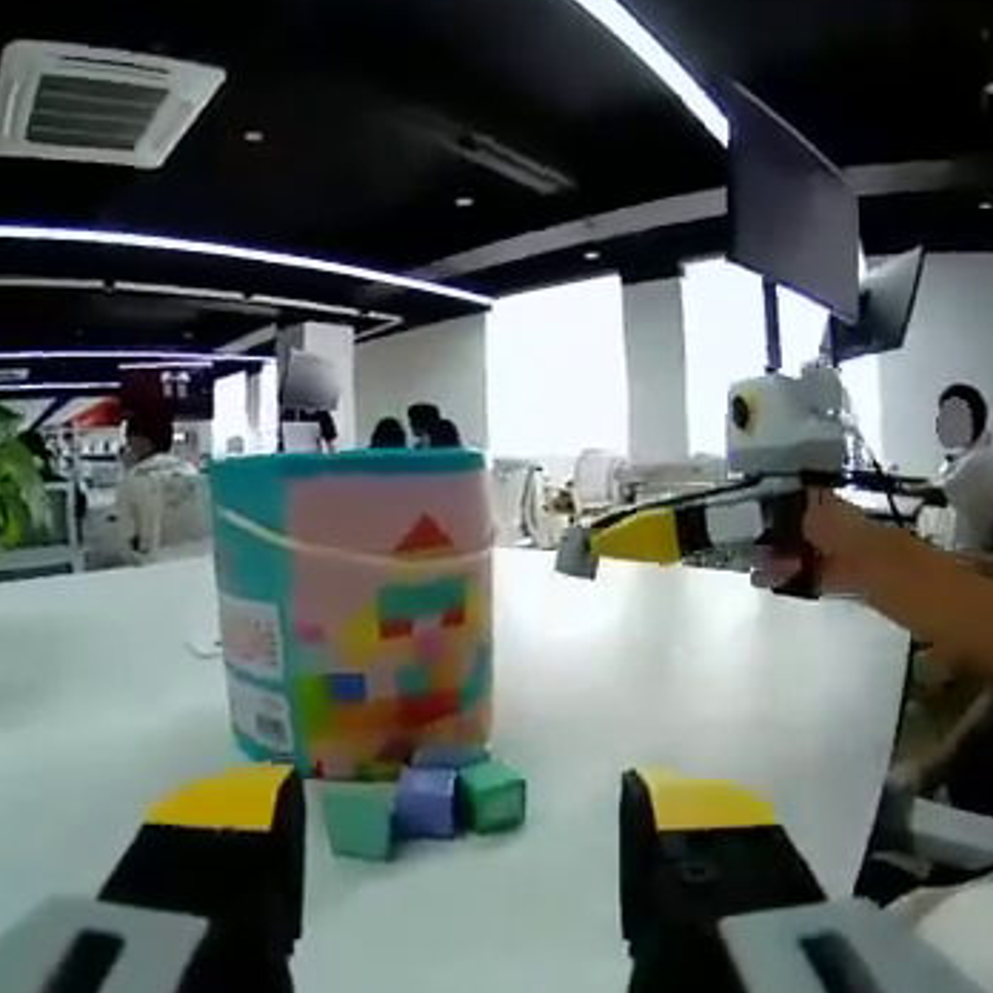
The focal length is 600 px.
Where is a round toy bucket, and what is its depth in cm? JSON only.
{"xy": [355, 554], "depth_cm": 32.8}
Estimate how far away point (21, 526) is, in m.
0.475
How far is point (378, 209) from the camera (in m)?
4.169
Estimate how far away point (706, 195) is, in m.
3.732
